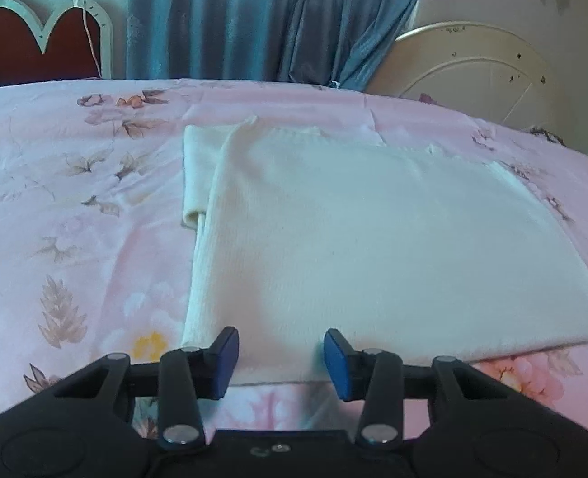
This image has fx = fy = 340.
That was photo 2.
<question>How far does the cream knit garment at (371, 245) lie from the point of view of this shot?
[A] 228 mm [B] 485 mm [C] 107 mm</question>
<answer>[A]</answer>
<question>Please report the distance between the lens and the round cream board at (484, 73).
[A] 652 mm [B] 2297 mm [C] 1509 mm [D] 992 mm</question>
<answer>[C]</answer>
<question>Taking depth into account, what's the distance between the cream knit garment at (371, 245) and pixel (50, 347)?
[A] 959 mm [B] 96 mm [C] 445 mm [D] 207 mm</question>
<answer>[D]</answer>
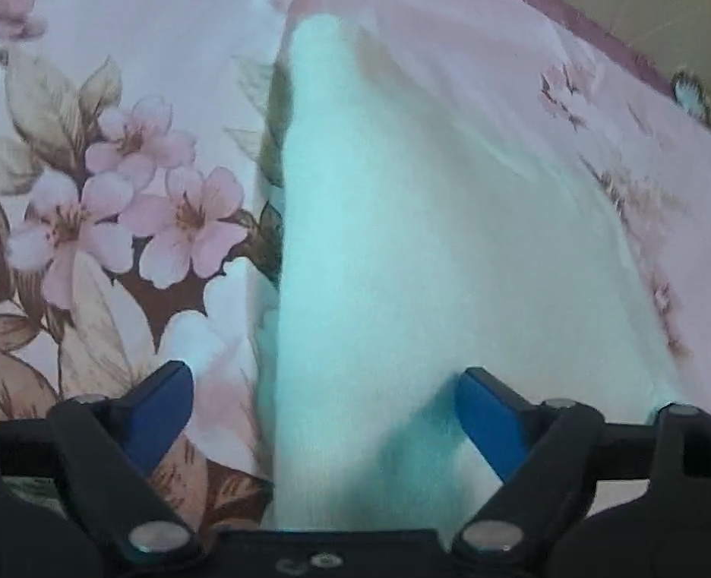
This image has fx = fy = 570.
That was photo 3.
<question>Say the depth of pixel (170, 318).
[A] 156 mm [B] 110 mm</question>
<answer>[A]</answer>
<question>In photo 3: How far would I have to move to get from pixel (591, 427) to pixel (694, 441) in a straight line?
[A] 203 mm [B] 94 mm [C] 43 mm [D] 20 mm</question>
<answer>[D]</answer>
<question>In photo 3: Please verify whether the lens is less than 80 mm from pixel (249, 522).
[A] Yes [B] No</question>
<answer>[B]</answer>
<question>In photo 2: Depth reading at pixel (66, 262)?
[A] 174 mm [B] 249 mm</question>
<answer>[A]</answer>
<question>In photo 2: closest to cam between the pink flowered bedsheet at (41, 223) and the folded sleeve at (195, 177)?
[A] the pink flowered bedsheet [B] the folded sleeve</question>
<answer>[A]</answer>
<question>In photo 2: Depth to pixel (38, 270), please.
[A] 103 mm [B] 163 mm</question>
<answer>[B]</answer>
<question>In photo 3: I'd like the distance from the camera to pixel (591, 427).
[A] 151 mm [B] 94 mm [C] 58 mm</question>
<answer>[B]</answer>
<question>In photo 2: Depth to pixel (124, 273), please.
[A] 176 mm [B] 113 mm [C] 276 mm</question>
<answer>[A]</answer>
